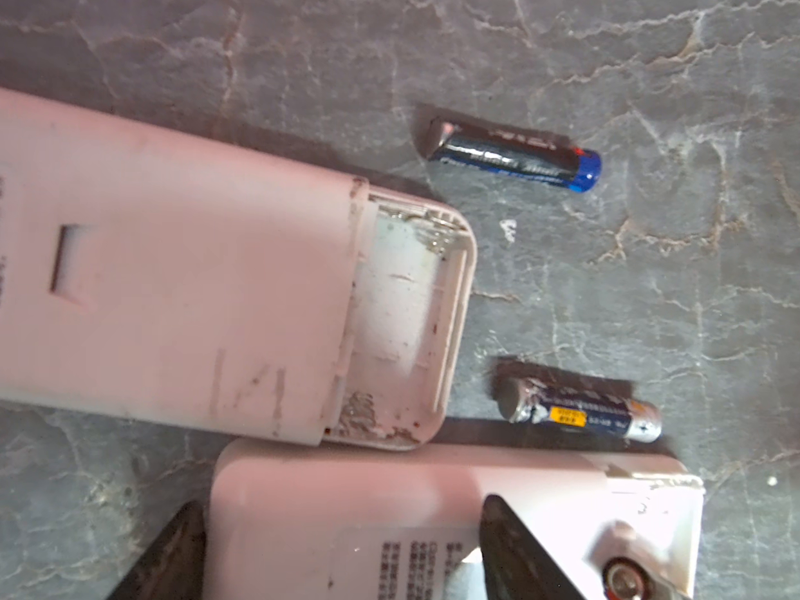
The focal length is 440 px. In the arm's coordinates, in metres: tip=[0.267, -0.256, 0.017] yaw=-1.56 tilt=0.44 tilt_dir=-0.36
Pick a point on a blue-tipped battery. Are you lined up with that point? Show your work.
Blue-tipped battery: pixel (499, 151)
Spot straight below the gripper: (339, 527)
Gap right in the image ≈ 0.039 m
Gap up in the image ≈ 0.078 m
Image right, in the arm's axes = (cos(yaw), sin(yaw)) = (cos(-1.56), sin(-1.56)) = (0.011, -1.000)
Image up, in the arm's axes = (-sin(yaw), cos(yaw)) = (1.000, 0.011)
Move = gap right × image right + gap up × image up = 0.039 × (0.011, -1.000) + 0.078 × (1.000, 0.011) = (0.078, -0.038) m
New position = tip + move = (0.267, -0.256) + (0.078, -0.038) = (0.345, -0.294) m
Distance to move = √(0.078² + (-0.038)²) = 0.087 m
Lined up (within 0.02 m)? 0.087 ≥ 0.02, so no
